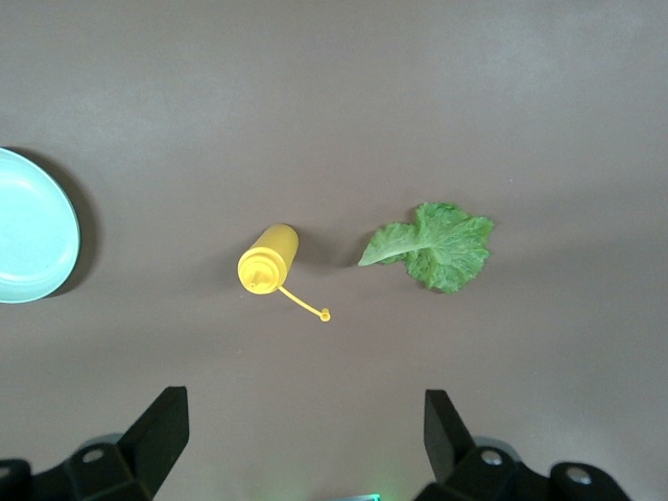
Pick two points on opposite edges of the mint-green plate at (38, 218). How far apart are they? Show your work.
Actual size ≈ 16.7 cm
Opposite edges: (40, 168), (40, 297)
Size in the image = 297 - 168 = 129 px
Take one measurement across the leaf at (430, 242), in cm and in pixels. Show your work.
Actual size ≈ 13.8 cm
Opposite edges: (384, 227), (484, 260)
Size in the image = sqrt((484 - 384)^2 + (260 - 227)^2) = 105 px
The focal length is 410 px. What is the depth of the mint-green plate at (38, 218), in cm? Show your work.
Distance from the camera = focal length * actual size / size in the image = 410 * 16.7 / 129 = 53.1 cm
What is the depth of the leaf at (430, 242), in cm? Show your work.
Distance from the camera = focal length * actual size / size in the image = 410 * 13.8 / 105 = 53.9 cm
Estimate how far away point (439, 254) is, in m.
0.508
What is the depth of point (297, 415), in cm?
59.5
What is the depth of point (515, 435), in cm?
60.8
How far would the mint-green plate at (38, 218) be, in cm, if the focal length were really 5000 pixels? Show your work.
Distance from the camera = focal length * actual size / size in the image = 5000 * 16.7 / 129 = 647.3 cm
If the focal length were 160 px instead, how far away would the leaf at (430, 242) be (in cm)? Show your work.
Distance from the camera = focal length * actual size / size in the image = 160 * 13.8 / 105 = 21.0 cm
